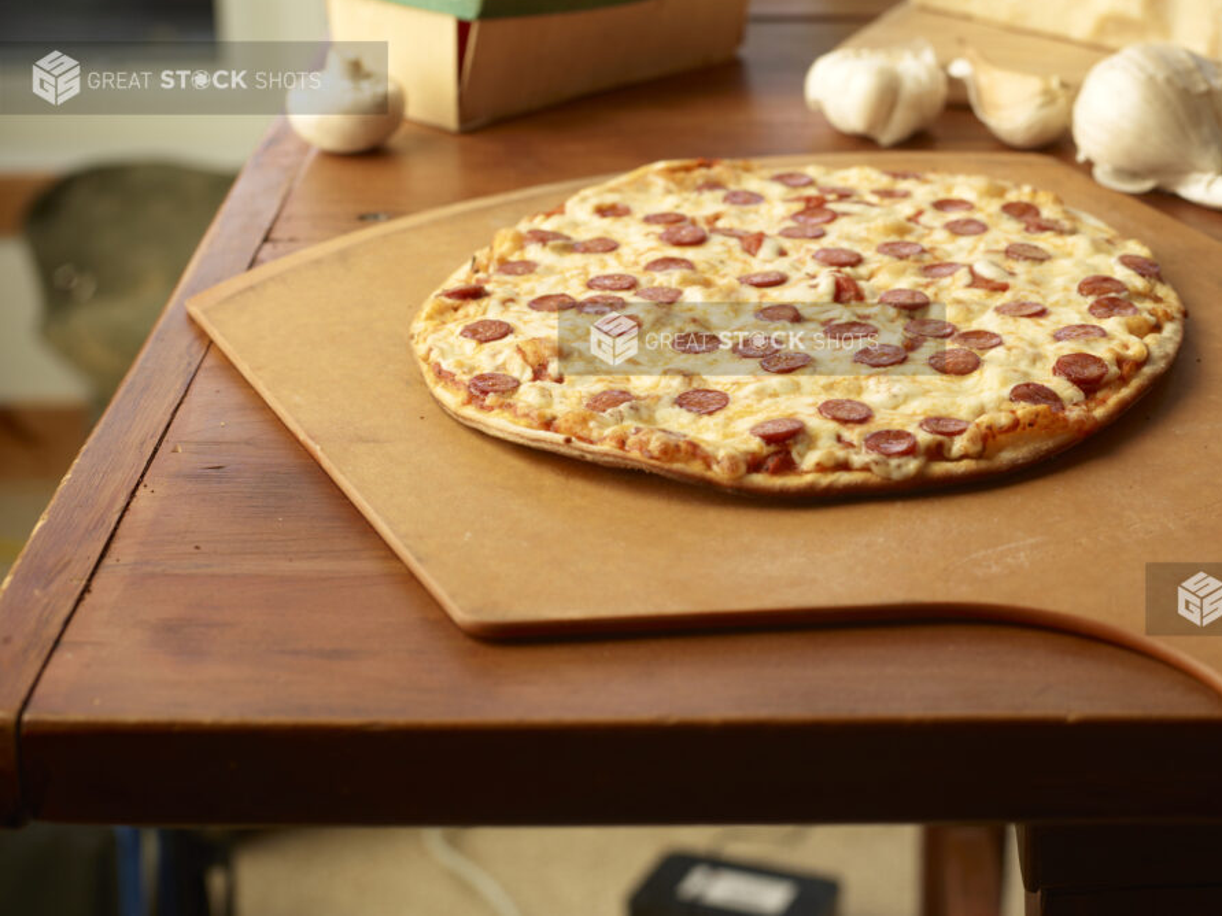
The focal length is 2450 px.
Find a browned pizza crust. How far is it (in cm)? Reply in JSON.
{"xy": [797, 270], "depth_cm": 101.0}
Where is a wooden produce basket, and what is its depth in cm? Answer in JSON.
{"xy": [546, 29], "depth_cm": 120.6}
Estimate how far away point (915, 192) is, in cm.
108.2
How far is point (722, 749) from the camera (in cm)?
80.4
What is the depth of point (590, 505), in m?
0.880
